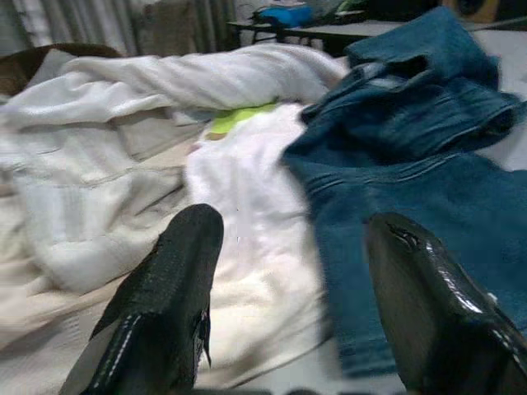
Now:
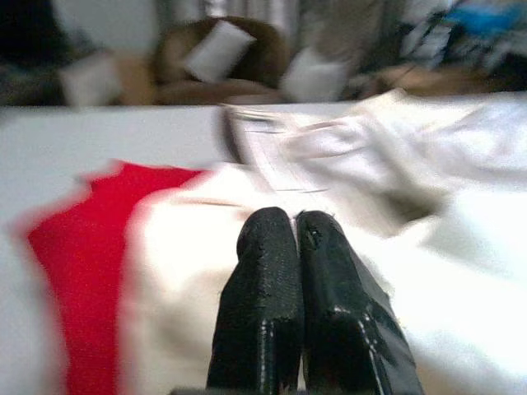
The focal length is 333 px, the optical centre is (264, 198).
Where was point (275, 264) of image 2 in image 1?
on the gripper
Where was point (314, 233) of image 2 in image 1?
on the gripper
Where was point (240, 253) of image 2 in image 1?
on the gripper
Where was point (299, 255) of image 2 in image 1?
on the gripper
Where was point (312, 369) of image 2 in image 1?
on the gripper
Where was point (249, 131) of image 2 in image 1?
out of view
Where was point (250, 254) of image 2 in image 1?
on the gripper
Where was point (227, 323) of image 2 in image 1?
on the gripper
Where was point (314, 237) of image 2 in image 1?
on the gripper
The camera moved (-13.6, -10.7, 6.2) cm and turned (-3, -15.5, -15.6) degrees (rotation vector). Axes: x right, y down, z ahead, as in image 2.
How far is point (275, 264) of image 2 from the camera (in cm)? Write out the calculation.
In image 1: it moves with the camera, so can't triangulate
Depth ≈ 6.7 cm
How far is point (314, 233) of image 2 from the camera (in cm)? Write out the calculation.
In image 1: it moves with the camera, so can't triangulate
Depth ≈ 7.8 cm
